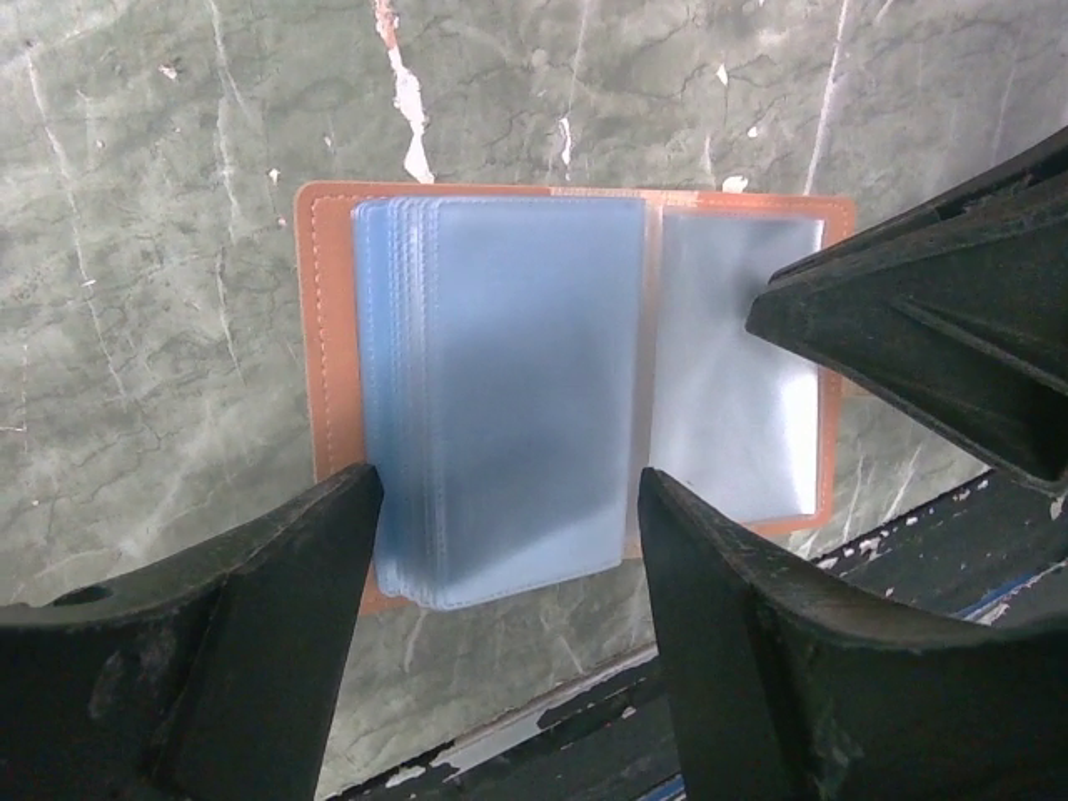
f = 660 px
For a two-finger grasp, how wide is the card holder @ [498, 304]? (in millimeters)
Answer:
Roughly 66 mm.
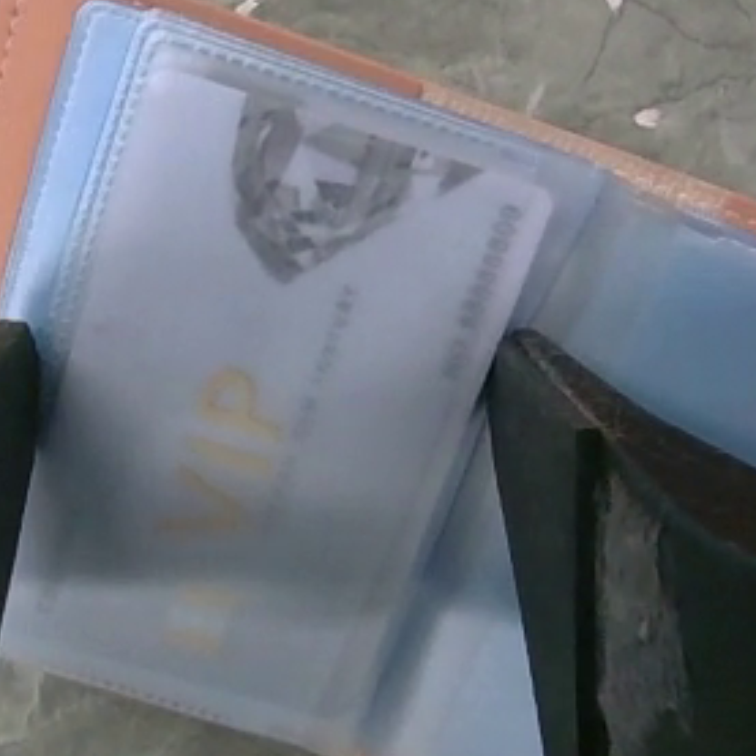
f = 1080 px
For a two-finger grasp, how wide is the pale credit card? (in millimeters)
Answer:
Roughly 57 mm.
